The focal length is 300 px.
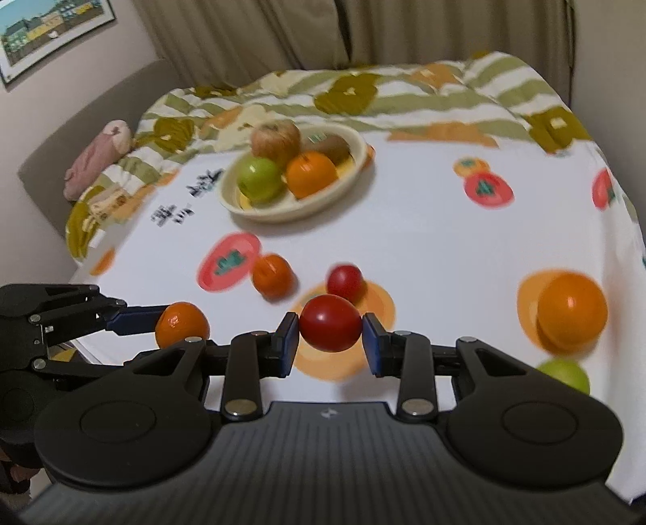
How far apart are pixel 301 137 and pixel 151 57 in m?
1.692

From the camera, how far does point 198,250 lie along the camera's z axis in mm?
354

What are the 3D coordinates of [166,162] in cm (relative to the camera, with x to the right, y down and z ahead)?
(-62.7, -34.2, 102.5)

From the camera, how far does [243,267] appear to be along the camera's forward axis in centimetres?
31.6

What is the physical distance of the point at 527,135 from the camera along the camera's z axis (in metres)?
0.600

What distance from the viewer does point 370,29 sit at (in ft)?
3.503

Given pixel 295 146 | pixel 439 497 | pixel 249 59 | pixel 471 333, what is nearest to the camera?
pixel 439 497

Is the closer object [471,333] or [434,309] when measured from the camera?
[471,333]

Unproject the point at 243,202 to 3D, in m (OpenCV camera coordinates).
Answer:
(-0.109, -0.061, 0.380)

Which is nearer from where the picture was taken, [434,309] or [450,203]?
[434,309]

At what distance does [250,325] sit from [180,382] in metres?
0.209

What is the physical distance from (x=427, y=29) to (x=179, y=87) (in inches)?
55.84

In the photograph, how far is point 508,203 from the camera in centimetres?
28.1

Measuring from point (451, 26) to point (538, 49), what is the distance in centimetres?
42.0

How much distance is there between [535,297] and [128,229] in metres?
0.567

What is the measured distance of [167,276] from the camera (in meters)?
0.340

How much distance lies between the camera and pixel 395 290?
0.830ft

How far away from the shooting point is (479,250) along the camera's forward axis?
25.6 centimetres

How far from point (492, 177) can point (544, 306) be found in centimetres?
19.1

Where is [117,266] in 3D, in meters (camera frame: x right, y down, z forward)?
(-0.325, 0.026, 0.385)

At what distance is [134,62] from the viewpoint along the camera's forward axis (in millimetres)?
1223

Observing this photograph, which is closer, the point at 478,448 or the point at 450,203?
the point at 478,448

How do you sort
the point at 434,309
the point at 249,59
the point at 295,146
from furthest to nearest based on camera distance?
the point at 249,59 → the point at 295,146 → the point at 434,309
